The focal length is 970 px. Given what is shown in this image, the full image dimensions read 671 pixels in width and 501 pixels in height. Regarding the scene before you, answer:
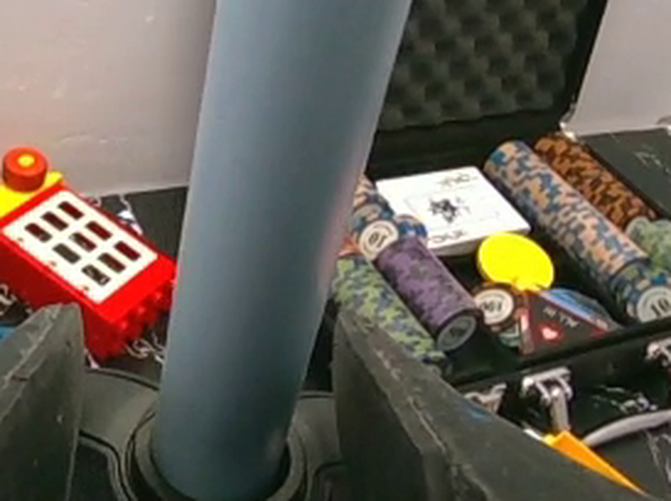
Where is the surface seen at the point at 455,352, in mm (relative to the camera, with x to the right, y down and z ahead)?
(68, 59, 575)

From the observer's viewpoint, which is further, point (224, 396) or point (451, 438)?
point (224, 396)

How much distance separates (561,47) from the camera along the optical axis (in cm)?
74.4

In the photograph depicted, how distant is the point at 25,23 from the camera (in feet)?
1.794

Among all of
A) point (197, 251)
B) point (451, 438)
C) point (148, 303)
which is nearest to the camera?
point (451, 438)

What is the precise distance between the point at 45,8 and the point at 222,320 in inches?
18.72

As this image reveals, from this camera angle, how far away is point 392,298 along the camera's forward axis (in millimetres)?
553

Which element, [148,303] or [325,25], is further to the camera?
[148,303]

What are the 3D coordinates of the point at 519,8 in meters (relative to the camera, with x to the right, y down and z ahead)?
(0.130, -0.173, 0.702)

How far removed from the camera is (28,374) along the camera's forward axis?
0.109 meters

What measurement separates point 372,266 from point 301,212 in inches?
18.27

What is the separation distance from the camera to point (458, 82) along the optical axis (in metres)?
0.710

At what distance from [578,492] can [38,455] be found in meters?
0.063

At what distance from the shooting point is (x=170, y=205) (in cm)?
65.2

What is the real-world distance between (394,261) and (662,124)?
0.420 m

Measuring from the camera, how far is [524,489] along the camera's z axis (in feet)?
0.275

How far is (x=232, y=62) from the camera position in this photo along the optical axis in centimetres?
10.6

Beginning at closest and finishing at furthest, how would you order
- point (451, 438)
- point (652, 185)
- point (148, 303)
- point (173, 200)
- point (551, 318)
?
point (451, 438)
point (148, 303)
point (551, 318)
point (173, 200)
point (652, 185)

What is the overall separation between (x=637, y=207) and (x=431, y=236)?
159mm

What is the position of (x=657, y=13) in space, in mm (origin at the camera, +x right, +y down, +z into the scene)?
(258, -192, 807)

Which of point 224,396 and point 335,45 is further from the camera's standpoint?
point 224,396

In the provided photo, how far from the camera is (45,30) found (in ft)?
1.823

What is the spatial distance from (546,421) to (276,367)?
44.2 cm
